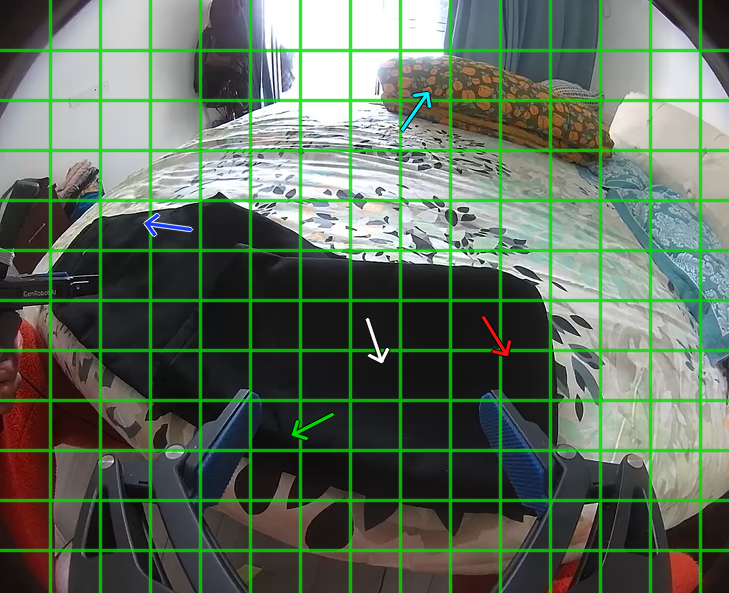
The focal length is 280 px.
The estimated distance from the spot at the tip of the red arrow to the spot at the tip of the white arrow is 8.4 centimeters.
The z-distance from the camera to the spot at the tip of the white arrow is 17.4 centimeters.
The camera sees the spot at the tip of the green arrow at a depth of 14.5 centimeters.
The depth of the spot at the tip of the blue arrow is 26.9 centimeters.
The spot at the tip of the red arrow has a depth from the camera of 16.9 centimeters.
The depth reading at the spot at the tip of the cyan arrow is 75.3 centimeters.
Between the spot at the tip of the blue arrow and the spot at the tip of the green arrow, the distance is 33.7 centimeters.
